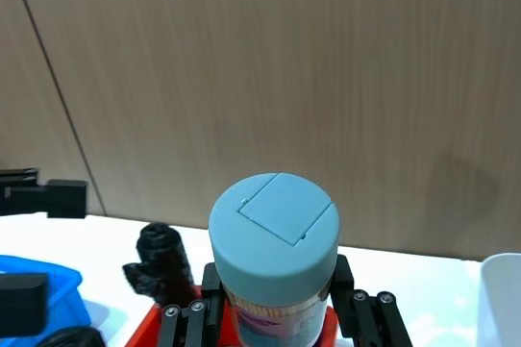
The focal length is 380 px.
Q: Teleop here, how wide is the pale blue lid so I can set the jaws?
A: 4.3cm.
